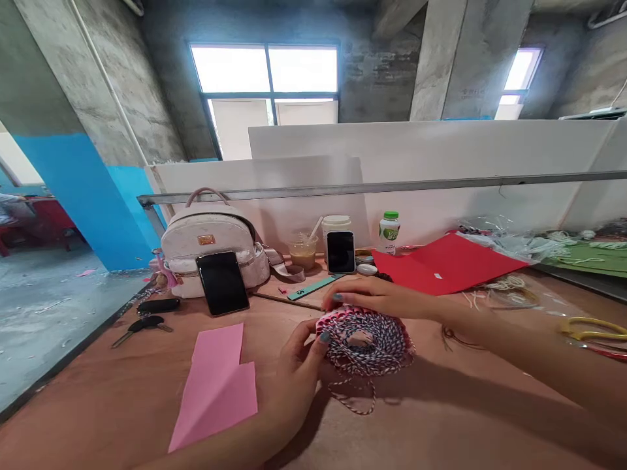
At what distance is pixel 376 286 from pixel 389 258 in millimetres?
426

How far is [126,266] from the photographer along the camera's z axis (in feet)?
7.798

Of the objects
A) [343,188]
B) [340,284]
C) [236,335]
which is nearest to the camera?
[340,284]

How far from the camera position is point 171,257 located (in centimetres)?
42.1

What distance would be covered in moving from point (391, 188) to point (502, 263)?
0.382 meters

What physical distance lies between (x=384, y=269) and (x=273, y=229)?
1.261ft

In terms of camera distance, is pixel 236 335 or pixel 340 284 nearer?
pixel 340 284

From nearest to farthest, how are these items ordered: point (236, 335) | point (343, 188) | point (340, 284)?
point (340, 284) → point (236, 335) → point (343, 188)

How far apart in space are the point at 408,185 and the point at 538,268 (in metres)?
0.465

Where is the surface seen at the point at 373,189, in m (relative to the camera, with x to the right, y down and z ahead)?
(0.169, -0.169, 0.586)

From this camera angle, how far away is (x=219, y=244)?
0.441 metres

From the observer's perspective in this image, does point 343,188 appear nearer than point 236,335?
No

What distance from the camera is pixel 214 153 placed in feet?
11.116

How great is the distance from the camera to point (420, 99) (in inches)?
75.17

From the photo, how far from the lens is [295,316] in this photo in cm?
41.6

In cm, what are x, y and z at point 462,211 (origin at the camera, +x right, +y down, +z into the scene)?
(51.0, -10.8, 71.6)

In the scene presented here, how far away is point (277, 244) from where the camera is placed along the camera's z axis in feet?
2.323

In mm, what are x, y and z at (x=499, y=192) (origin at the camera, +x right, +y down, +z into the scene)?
(609, -187, 689)

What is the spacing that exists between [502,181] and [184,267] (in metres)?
0.942

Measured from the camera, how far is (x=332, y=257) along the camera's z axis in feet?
2.632

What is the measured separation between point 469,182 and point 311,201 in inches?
18.95

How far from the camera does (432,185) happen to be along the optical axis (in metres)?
0.609
